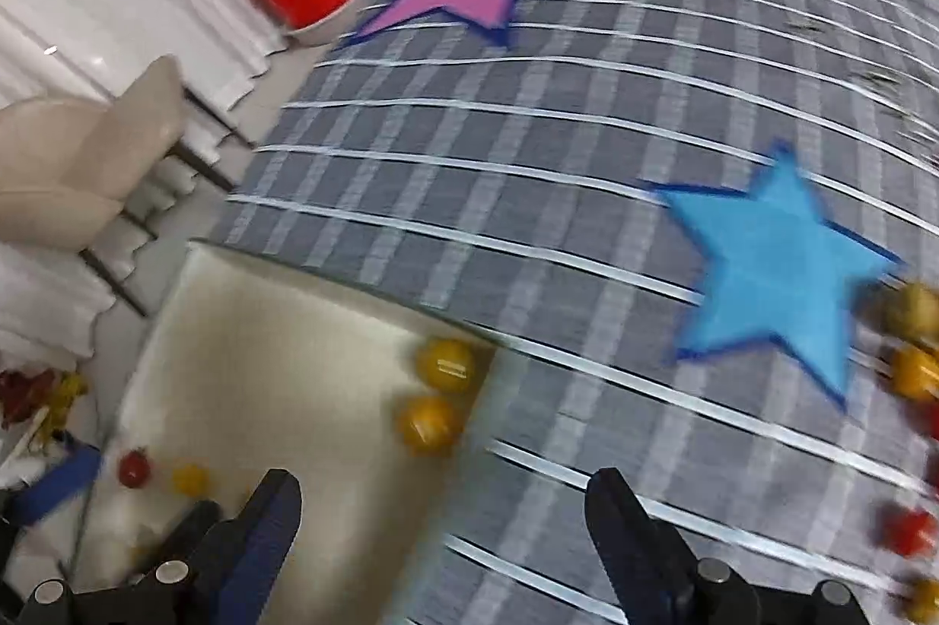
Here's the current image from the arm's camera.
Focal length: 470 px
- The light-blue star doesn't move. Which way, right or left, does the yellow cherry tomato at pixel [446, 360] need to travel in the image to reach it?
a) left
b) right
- b
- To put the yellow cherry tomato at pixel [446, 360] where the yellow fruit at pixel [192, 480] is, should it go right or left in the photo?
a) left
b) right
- a
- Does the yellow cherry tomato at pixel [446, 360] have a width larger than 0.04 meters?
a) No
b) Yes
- a
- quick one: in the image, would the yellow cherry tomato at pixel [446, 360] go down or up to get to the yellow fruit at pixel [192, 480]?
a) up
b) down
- b
